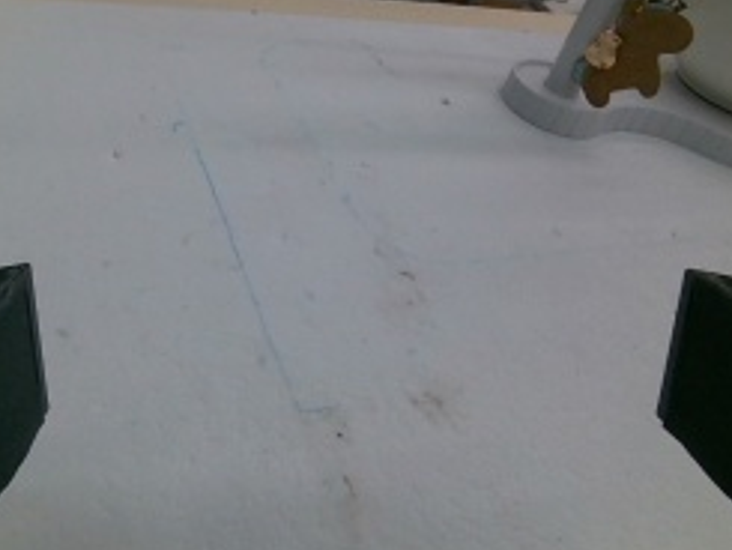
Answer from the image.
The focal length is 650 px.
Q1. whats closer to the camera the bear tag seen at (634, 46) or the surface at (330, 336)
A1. surface at (330, 336)

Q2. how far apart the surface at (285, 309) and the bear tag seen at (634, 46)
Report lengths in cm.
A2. 23.0

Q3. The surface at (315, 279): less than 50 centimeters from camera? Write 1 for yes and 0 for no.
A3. 1

